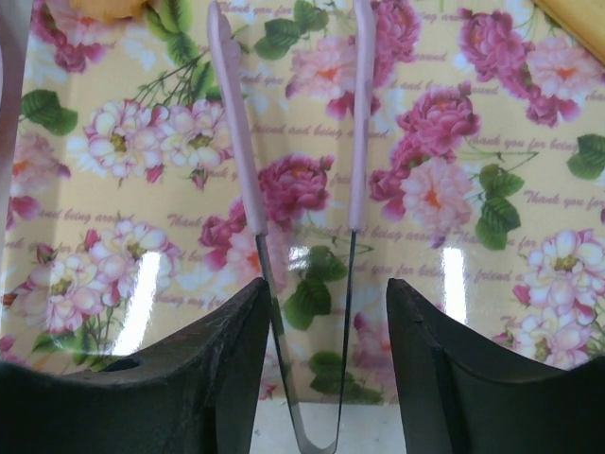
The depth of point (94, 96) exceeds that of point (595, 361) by 0.164 m.
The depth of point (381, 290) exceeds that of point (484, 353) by 0.095 m.
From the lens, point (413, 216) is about 0.173 m away.
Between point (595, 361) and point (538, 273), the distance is 0.149 m.
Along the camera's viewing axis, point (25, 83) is 0.188 m out.
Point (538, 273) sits 0.164 m from the camera.
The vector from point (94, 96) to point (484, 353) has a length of 0.200 m.
